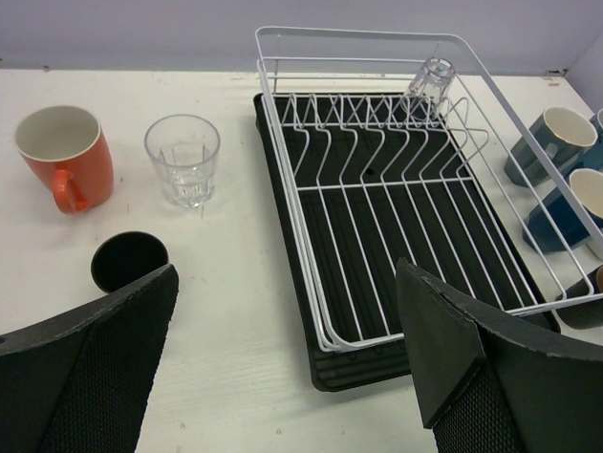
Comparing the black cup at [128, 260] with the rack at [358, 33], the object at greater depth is the rack.
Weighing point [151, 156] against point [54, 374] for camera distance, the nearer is point [54, 374].
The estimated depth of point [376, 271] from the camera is 41.7 centimeters.
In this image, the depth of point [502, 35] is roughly 73.3 centimeters.
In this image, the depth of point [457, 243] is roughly 46.0 centimeters.
